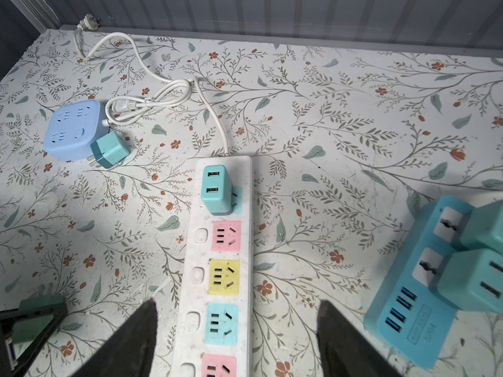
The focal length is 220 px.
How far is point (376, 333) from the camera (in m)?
0.20
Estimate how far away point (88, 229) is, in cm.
32.1
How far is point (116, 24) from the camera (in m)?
0.55
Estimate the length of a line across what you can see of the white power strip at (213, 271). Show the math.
Physical span ≈ 7.7 cm
Opposite edges: (184, 270), (252, 273)
Span in pixels = √((252 - 184)² + (273 - 270)²) = 68 px
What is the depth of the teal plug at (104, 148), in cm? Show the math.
Physical span ≈ 4.5 cm
Opposite edges: (98, 139), (114, 164)
Span in pixels = √((114 - 98)² + (164 - 139)²) = 30 px
Distance from the camera = focal length · physical span / span in pixels = 220 · 4.5 / 30 = 33.0 cm
